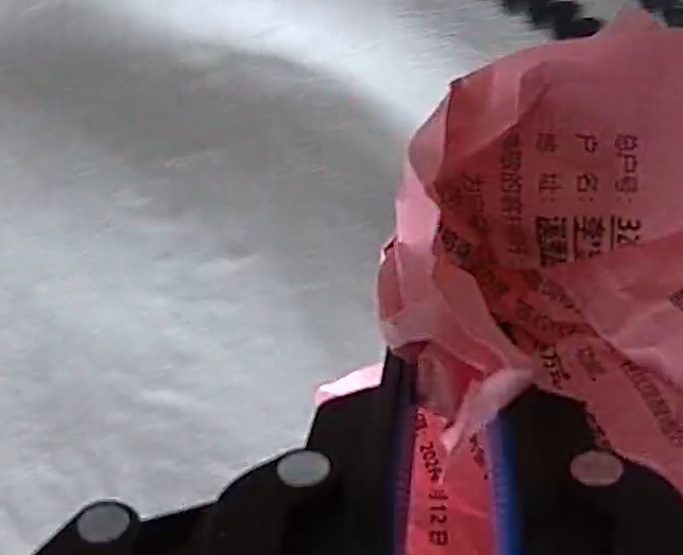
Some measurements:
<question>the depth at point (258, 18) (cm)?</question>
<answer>Approximately 25.0 centimetres.</answer>
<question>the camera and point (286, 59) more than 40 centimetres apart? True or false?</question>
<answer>False</answer>
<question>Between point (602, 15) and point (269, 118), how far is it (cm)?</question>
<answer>Straight line: 14.7 centimetres.</answer>
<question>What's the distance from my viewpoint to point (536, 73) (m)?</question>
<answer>Maybe 0.108 metres.</answer>
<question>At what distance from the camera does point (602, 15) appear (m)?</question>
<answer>About 0.244 metres.</answer>
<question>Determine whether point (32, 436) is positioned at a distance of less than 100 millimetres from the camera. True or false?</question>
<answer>False</answer>
